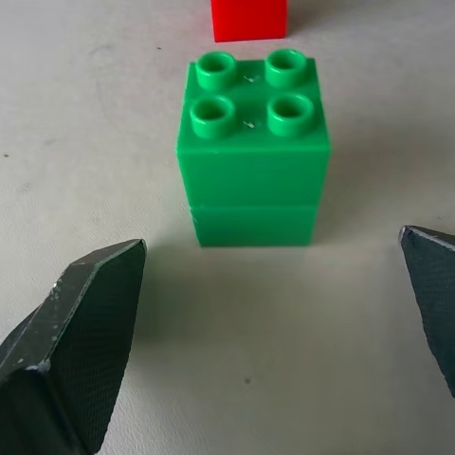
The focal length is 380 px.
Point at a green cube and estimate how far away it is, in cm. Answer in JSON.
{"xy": [252, 153], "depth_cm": 7.5}
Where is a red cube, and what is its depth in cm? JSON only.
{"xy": [248, 18], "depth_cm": 14.6}
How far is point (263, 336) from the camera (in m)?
0.090
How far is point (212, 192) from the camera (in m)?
0.084
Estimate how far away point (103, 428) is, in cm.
6.9
